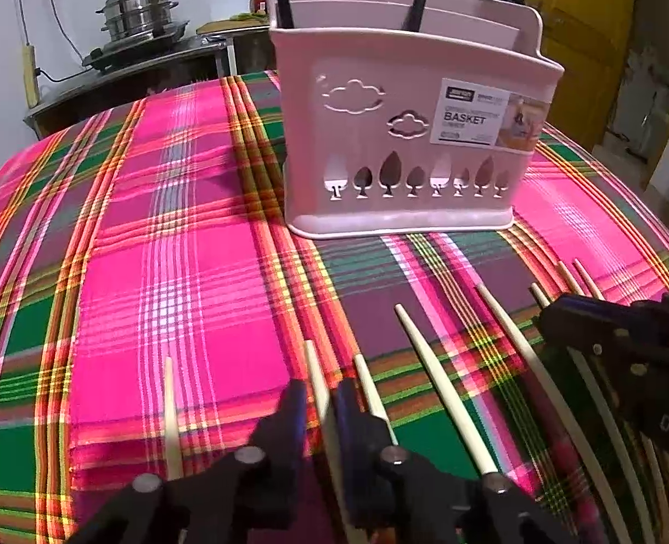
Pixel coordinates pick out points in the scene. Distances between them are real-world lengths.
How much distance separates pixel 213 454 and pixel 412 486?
78mm

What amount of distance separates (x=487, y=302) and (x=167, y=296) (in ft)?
0.52

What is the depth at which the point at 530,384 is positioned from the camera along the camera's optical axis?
0.13 metres

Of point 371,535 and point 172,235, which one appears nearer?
point 371,535

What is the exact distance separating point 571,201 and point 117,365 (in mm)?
329

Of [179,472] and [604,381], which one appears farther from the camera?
[604,381]

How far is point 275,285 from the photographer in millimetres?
159

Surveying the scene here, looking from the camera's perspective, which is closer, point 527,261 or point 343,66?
point 343,66

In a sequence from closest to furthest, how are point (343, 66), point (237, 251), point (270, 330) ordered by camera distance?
point (343, 66) → point (270, 330) → point (237, 251)

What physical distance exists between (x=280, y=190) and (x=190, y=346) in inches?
4.68

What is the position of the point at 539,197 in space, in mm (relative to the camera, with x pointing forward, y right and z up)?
(223, 159, 60)

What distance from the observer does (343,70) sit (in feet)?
0.39

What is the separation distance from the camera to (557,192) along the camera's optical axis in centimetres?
23.2

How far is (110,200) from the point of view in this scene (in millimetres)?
213

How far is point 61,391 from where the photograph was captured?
11.3 centimetres

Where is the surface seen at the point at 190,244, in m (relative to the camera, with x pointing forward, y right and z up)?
(0.177, -0.080, 0.016)

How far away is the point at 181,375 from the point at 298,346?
5.1 centimetres

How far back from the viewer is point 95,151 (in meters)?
0.28

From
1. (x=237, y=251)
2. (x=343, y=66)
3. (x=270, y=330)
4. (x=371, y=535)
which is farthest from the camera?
(x=237, y=251)

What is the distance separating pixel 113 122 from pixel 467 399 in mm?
470

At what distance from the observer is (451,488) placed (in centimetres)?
6.2

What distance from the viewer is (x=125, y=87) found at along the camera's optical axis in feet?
2.91

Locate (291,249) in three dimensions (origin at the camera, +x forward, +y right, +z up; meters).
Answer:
(0.176, -0.022, 0.012)
